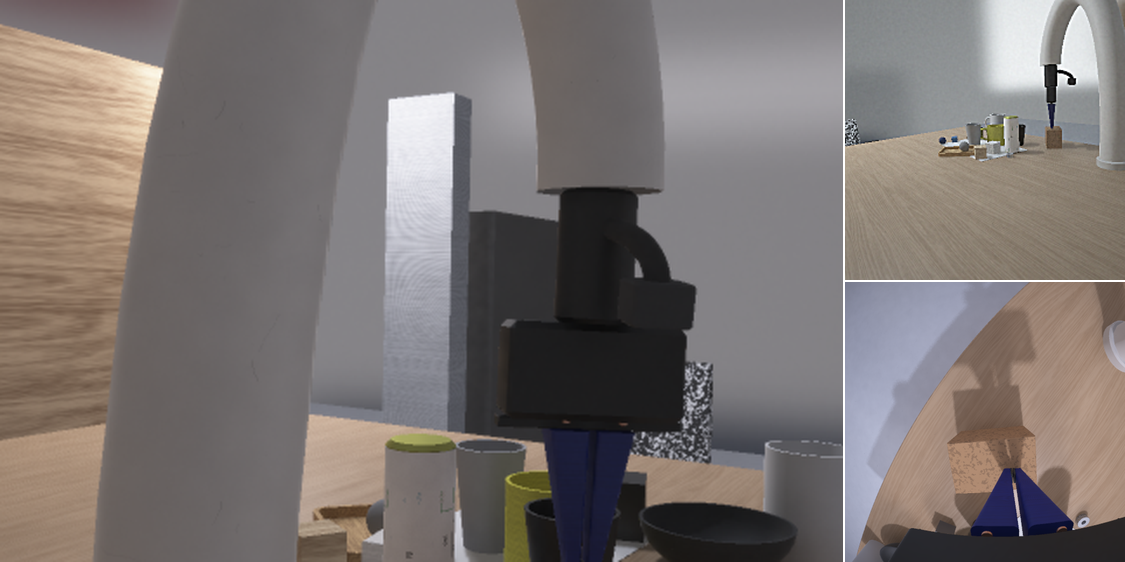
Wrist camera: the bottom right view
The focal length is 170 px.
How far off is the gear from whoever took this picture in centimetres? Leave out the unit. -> 24.5
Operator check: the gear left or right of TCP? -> right
